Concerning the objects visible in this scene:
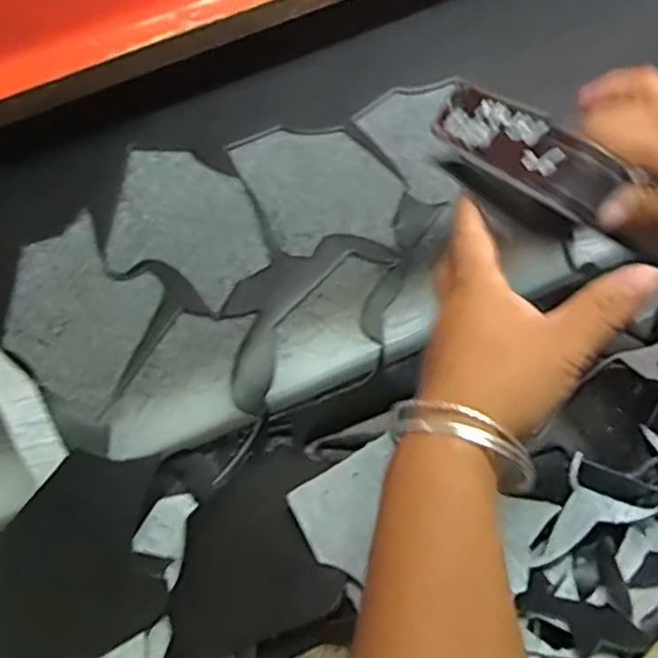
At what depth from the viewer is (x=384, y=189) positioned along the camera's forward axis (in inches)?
19.17

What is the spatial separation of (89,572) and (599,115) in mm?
401

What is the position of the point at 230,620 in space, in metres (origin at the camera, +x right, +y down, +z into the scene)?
(-0.055, 0.163, 0.400)

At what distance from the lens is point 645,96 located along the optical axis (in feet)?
1.226

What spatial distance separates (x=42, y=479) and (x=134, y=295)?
0.416 ft

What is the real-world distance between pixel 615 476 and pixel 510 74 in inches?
12.99

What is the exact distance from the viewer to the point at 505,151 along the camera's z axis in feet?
1.158

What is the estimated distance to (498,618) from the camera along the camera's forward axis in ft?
0.905

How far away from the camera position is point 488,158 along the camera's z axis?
0.361 metres

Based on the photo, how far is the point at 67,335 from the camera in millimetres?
453

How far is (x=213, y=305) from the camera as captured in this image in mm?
458

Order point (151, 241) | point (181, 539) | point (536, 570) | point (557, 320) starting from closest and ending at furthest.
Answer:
point (557, 320), point (536, 570), point (181, 539), point (151, 241)

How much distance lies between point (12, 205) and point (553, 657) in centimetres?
44.3

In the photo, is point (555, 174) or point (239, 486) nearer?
point (555, 174)

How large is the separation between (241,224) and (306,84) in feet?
0.448

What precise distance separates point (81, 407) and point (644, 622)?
13.24 inches

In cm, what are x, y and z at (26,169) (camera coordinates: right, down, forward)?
(-22.1, -11.7, 50.6)

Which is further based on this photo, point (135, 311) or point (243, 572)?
point (135, 311)

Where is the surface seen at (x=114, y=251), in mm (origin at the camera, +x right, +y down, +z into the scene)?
(-147, -53, 478)

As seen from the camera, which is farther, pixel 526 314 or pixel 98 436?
pixel 98 436

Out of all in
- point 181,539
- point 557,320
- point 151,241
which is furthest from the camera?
point 151,241

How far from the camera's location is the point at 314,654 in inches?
15.53

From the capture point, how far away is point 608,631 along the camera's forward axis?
0.358 m
